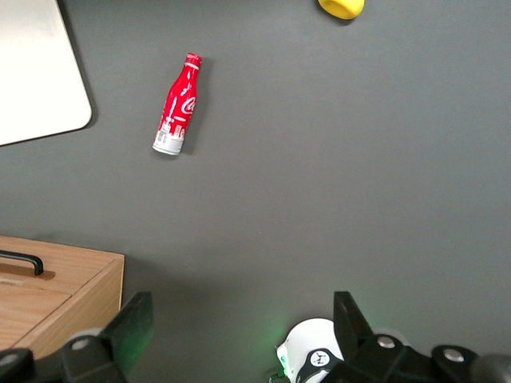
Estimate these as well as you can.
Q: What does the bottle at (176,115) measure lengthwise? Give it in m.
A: 0.188 m.
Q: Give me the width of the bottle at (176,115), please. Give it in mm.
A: 52 mm.
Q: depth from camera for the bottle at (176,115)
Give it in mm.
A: 567 mm.
